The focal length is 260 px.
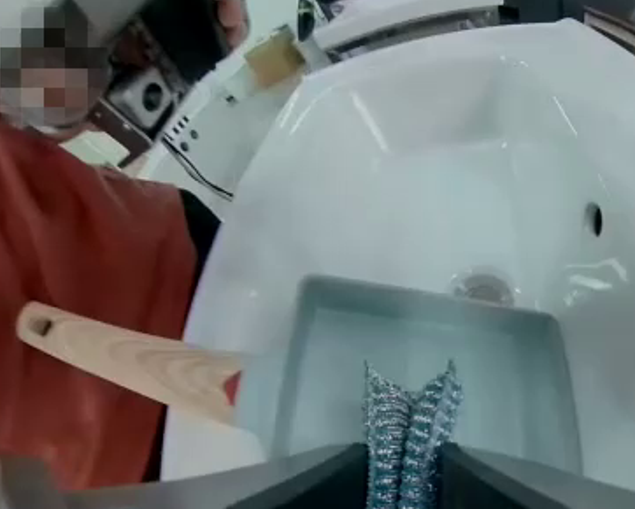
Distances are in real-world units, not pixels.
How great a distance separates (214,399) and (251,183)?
0.198 metres

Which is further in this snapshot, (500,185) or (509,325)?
(500,185)

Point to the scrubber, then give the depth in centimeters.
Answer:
[409,460], 7.7 centimeters

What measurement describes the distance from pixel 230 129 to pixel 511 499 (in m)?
2.719

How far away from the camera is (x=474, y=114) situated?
0.278m

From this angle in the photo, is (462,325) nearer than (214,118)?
Yes

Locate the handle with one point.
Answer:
(130, 355)

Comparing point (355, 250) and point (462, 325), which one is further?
point (355, 250)

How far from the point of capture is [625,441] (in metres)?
0.056

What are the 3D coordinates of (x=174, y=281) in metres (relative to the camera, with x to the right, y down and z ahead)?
(-0.132, 0.020, 0.250)

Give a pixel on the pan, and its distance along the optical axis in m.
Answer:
[506, 372], 0.150 m

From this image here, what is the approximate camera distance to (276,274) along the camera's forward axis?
0.207m

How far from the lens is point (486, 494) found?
45mm

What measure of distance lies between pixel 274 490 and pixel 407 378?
0.443 ft

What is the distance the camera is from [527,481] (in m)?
0.040

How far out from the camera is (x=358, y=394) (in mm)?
159

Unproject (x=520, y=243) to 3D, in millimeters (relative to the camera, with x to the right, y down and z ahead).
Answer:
(183, -20, 203)

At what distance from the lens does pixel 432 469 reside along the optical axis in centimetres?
7.3

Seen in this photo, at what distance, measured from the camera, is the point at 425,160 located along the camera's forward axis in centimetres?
30.9

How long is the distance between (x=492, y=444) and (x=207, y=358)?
0.188 m
